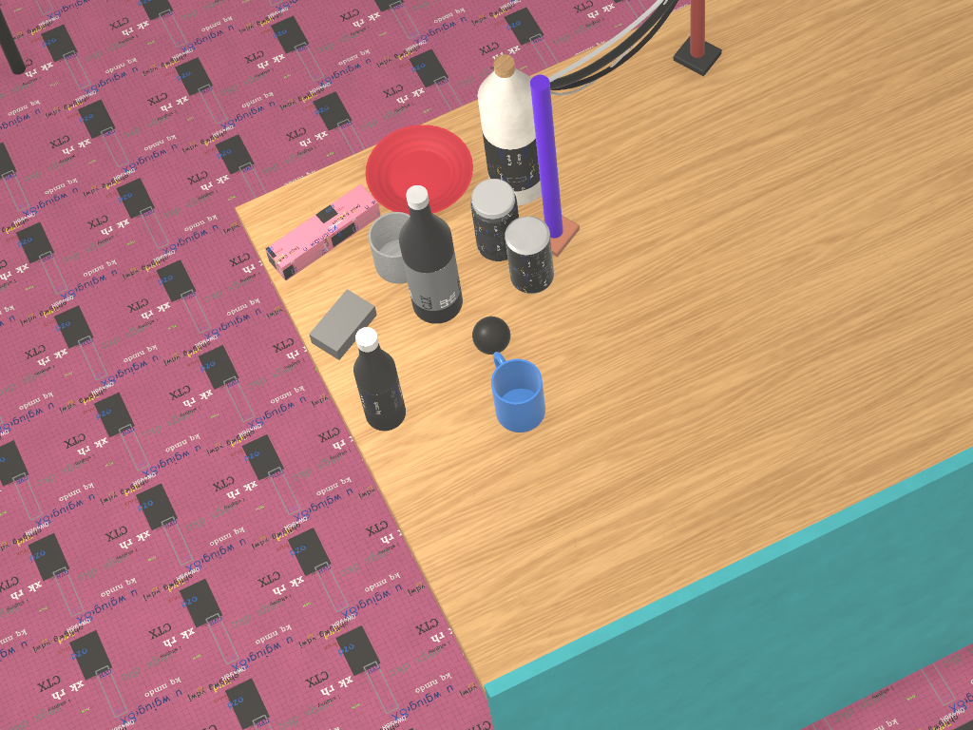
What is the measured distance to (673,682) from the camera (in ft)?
10.866

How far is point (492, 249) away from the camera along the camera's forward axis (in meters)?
3.467

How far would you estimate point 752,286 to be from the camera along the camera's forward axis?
344.9 cm

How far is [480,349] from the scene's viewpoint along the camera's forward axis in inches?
133.88

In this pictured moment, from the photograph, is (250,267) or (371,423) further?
(250,267)

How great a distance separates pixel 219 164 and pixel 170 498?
0.696 meters

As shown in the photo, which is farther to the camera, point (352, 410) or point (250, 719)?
point (250, 719)

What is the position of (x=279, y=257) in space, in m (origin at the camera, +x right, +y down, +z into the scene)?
(-0.311, -0.162, 3.489)

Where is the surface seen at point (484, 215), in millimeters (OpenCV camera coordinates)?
(-3, -219, 3391)

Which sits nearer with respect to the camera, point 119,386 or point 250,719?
point 250,719

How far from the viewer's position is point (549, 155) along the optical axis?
3.299m

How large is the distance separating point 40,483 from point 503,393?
1.106 m

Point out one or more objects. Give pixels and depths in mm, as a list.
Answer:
- plate (419, 164): 3591 mm
- block (342, 324): 3440 mm

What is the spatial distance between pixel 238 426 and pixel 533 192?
0.877 metres

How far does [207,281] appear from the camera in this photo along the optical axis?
4.282 m

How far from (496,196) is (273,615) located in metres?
0.955

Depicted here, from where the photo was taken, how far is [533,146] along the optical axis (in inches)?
134.99

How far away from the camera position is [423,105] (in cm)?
443.0
